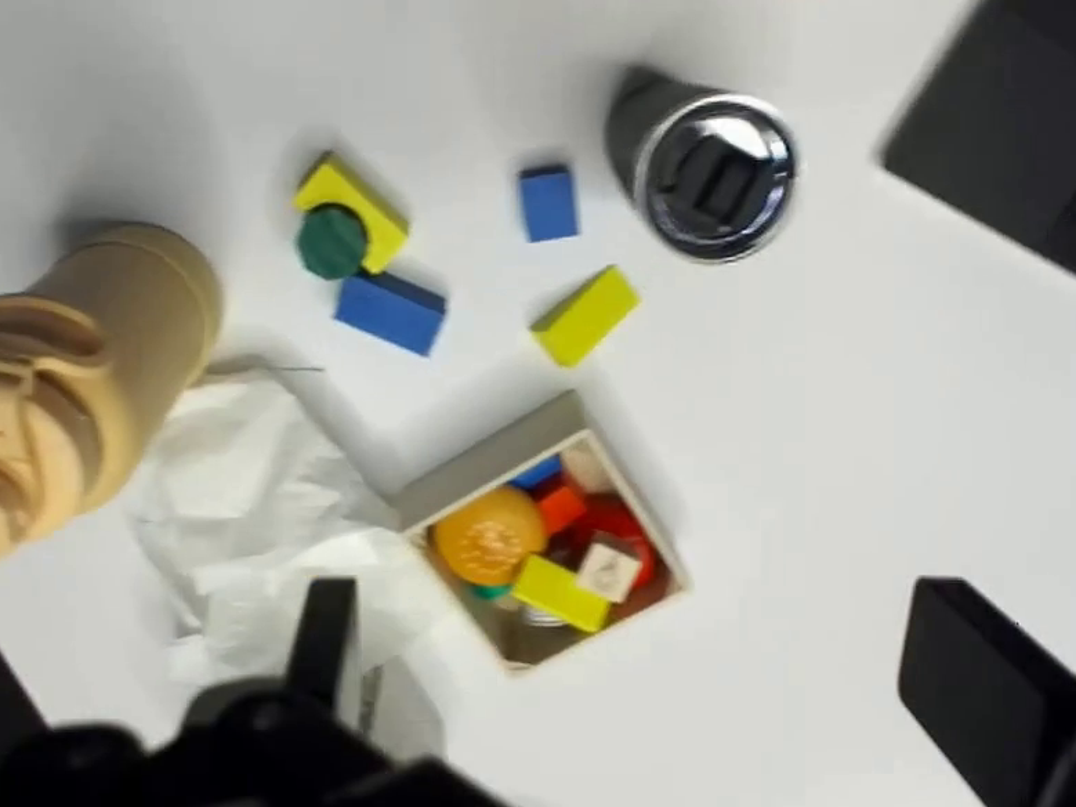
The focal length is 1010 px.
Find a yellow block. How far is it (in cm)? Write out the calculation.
Location: (579, 322)
Opposite edges: (547, 350), (629, 284)
Apparent size = sqrt((629 - 547)**2 + (350 - 284)**2) = 105 px
Real size ~ 6.2 cm
Depth = focal length * real size / apparent size = 1010 * 6.2 / 105 = 59.6 cm
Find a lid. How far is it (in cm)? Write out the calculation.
Location: (714, 170)
Opposite edges: (663, 120), (774, 230)
Apparent size = sqrt((774 - 663)**2 + (230 - 120)**2) = 156 px
Real size ~ 7.3 cm
Depth = focal length * real size / apparent size = 1010 * 7.3 / 156 = 47.3 cm
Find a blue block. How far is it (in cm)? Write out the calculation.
Location: (390, 306)
Opposite edges: (341, 288), (438, 329)
Apparent size = sqrt((438 - 341)**2 + (329 - 288)**2) = 105 px
Real size ~ 5.9 cm
Depth = focal length * real size / apparent size = 1010 * 5.9 / 105 = 56.8 cm
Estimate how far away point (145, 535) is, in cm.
66.6
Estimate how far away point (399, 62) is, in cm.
54.6
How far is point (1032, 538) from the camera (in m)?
0.680
